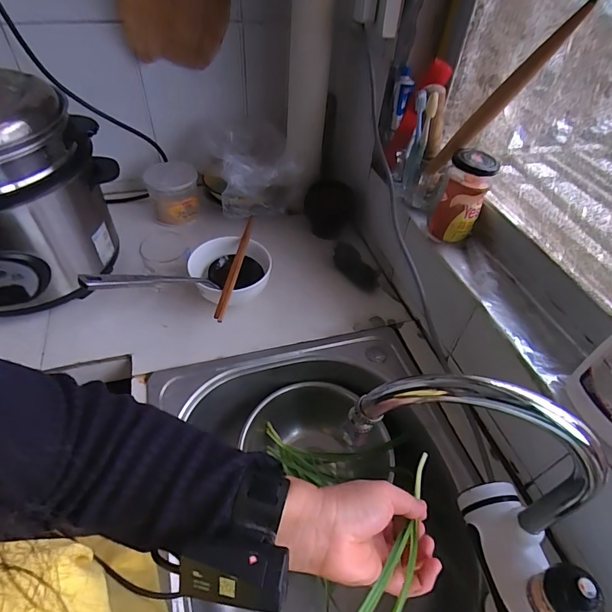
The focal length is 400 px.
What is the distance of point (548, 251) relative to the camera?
528 mm

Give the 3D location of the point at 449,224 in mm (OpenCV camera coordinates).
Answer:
(217, -123, 612)

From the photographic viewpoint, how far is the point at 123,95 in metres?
0.785

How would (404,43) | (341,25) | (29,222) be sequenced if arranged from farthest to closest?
1. (341,25)
2. (404,43)
3. (29,222)

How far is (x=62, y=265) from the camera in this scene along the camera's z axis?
25.58 inches

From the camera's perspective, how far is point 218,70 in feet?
2.591

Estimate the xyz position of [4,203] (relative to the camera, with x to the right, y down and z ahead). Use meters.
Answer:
(-0.393, -0.134, 0.527)

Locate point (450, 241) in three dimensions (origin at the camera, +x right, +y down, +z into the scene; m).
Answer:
(0.225, -0.101, 0.633)

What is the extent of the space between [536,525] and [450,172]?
18.04 inches

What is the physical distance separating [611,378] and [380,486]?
261mm

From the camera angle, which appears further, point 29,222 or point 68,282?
point 68,282

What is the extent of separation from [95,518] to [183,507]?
0.059 m

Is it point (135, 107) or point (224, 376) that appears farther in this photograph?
point (135, 107)

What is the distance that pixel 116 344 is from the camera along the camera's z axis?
0.667m

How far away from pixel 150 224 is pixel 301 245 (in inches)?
12.38

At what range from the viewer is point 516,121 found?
54.8 centimetres

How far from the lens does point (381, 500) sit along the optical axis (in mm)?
322

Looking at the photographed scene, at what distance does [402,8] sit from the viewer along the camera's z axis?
620mm

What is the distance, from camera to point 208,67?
787mm

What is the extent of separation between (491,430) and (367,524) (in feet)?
1.058

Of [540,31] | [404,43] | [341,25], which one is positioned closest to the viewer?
[540,31]

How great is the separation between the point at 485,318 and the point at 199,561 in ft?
1.475
